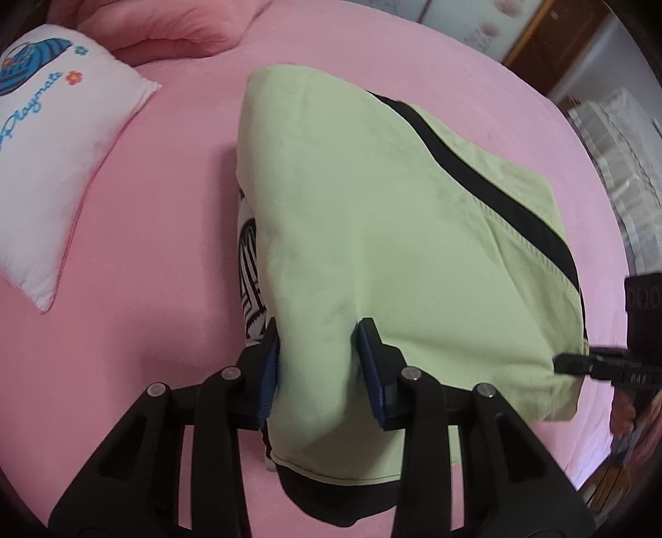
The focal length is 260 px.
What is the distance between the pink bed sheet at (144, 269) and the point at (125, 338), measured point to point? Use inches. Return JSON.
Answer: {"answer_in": 3.7}
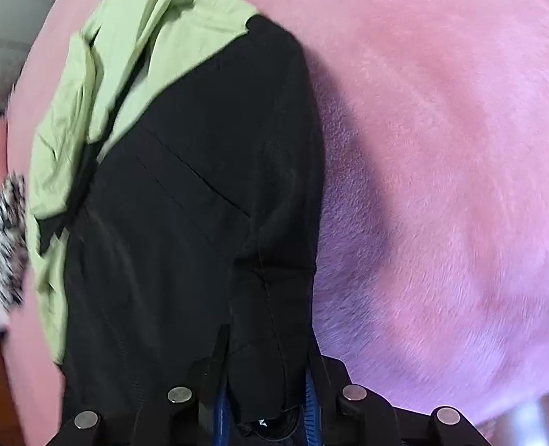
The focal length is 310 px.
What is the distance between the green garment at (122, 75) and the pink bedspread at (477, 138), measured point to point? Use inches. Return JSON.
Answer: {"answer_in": 11.9}
